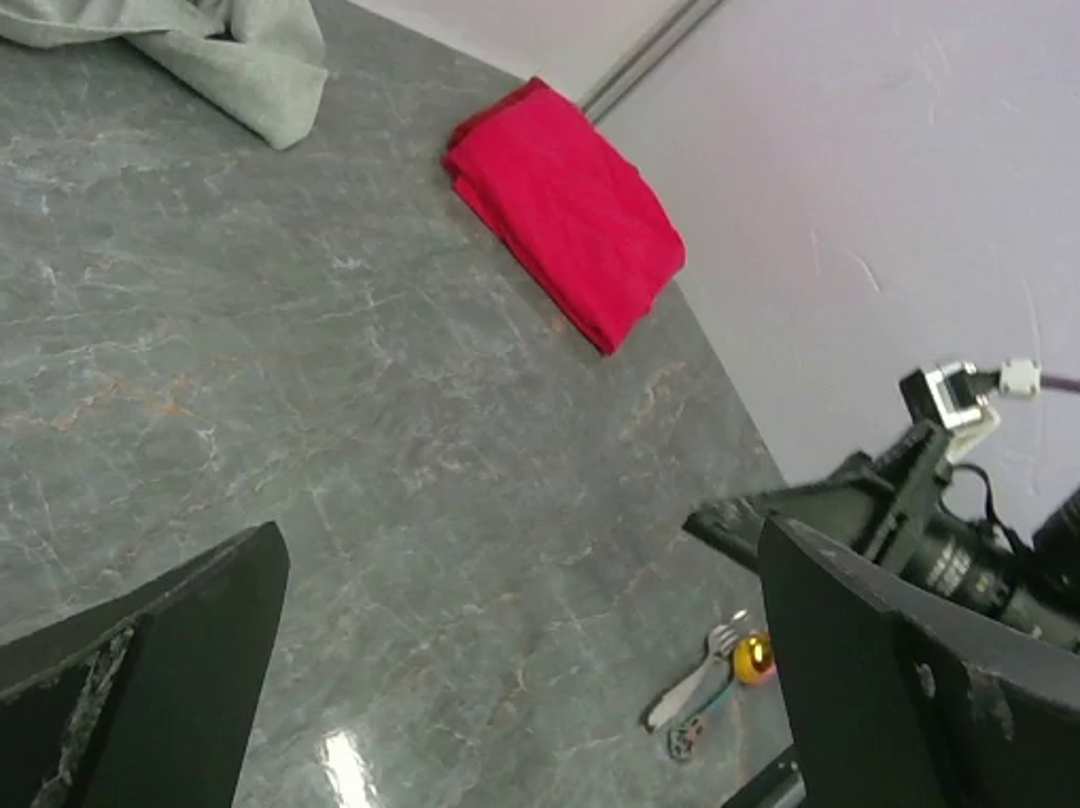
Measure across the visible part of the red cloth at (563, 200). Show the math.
Actual size ~ 22.7 cm
Opposite edges: (485, 113), (655, 302)
Size in pixels = sqrt((655 - 485)**2 + (302 - 113)**2) = 254 px
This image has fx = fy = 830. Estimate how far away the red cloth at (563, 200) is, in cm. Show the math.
Depth = focal length * actual size / size in pixels = 830 * 22.7 / 254 = 74.2 cm
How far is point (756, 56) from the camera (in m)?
0.887
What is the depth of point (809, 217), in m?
0.858
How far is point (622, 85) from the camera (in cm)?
97.7
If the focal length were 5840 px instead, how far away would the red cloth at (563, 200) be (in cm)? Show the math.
Depth = focal length * actual size / size in pixels = 5840 * 22.7 / 254 = 521.9 cm
